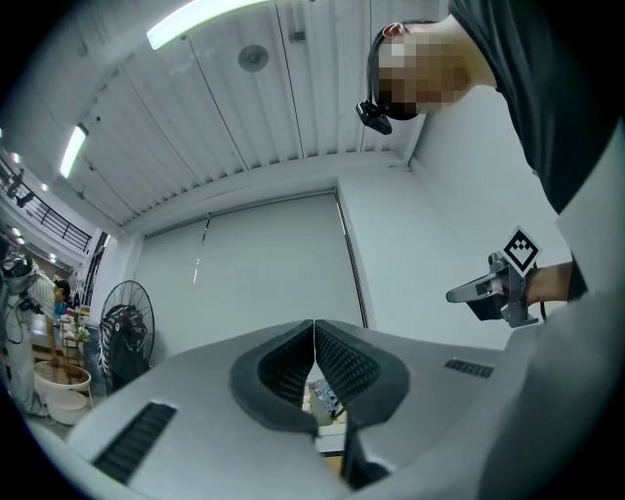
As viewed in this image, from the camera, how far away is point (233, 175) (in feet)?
5.492

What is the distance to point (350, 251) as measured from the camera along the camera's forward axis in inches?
56.48

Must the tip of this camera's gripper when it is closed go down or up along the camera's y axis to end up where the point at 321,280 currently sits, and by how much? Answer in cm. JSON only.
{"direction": "down", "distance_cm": 24.5}

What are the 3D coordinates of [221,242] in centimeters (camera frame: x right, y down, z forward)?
(-112.0, -7.1, 160.1)

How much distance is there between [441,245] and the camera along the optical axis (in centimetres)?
112.9

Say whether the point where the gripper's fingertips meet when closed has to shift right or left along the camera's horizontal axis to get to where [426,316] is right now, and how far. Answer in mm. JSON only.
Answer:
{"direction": "right", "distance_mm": 840}

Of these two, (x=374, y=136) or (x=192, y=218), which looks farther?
(x=192, y=218)

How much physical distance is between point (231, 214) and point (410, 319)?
7.263 ft

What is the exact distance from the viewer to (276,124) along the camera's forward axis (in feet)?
4.019

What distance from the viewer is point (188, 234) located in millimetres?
1711

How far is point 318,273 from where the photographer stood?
1.365 metres

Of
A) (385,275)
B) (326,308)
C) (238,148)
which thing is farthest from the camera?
(238,148)

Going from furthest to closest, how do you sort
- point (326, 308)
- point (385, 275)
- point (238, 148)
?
point (238, 148), point (326, 308), point (385, 275)

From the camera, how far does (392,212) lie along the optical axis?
1320mm

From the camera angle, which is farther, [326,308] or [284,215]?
[284,215]

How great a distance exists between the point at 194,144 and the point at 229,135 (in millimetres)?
431

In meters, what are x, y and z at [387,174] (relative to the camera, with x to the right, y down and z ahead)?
(0.883, -0.901, 1.567)

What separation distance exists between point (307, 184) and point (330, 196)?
322 millimetres

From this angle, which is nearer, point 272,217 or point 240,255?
point 240,255

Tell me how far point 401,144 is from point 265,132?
1632 mm

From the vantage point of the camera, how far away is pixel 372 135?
141.4 centimetres

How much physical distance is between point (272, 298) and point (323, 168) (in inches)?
59.02

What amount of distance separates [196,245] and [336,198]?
1.885m

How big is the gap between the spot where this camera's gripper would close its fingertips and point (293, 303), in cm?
125.6

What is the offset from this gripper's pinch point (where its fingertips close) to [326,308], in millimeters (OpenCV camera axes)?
(101, 470, 1125)

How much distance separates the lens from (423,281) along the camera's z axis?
101.5 centimetres

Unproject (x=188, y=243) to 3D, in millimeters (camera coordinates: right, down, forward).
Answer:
(-1704, -67, 1649)
